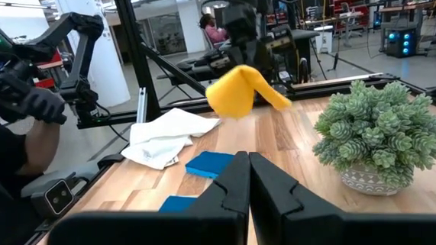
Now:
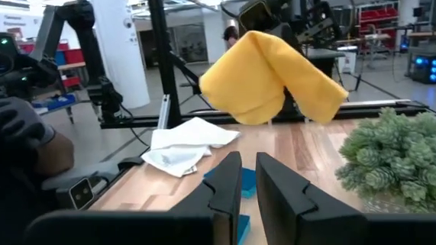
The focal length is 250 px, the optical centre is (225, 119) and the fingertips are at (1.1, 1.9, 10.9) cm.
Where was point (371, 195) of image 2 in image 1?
[346, 167]
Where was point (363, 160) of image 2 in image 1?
[336, 134]
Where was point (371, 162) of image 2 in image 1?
[343, 135]
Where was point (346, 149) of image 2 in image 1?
[320, 125]
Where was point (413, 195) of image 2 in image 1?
[384, 163]
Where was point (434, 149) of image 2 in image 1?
[401, 116]
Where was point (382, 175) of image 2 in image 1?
[355, 146]
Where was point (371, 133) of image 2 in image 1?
[342, 106]
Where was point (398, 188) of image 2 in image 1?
[370, 157]
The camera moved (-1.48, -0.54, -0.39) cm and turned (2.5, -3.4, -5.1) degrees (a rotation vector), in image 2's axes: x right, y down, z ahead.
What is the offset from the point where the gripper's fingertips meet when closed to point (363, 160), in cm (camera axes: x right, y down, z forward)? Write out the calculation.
Same point in image 1: (336, 134)
Lens distortion: small
Without the rotation = (336, 134) rotated by (-2.5, 3.4, 5.1) degrees = (352, 156)
Shift in x = 352 - 363 = -11 px
Pixels from centre = 352 - 225 = 127 px
Depth = (focal length * move right - pixels from centre * move ahead) / shift = (250 * (-1.48) - 127 * (-0.39)) / (-11) = (-370 - (-49.53)) / (-11) = -320.47 / (-11) = 29.1 cm
Right of the camera: about 16.3 cm
Down from the camera: about 4.8 cm
From the fingertips = (right, down, depth) - fingertips = (16.3, 4.8, 29.1) - (1.1, 1.9, 10.9) = (15.2, 2.9, 18.2) cm
Would closing now pinch that exact spot? no
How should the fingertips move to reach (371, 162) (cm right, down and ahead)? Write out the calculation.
Same point in image 1: (343, 135)
Lens distortion: small
Without the rotation = (343, 135) rotated by (-2.5, 3.4, 5.1) degrees = (360, 158)
Shift in x = 360 - 371 = -11 px
Pixels from centre = 360 - 225 = 135 px
Depth = (focal length * move right - pixels from centre * move ahead) / shift = (250 * (-1.48) - 135 * (-0.39)) / (-11) = (-370 - (-52.65)) / (-11) = -317.35 / (-11) = 28.9 cm
Right of the camera: about 17.1 cm
Down from the camera: about 5.0 cm
From the fingertips = (right, down, depth) - fingertips = (17.1, 5.0, 28.9) - (1.1, 1.9, 10.9) = (16.0, 3.1, 18.0) cm
Would closing now pinch that exact spot? no
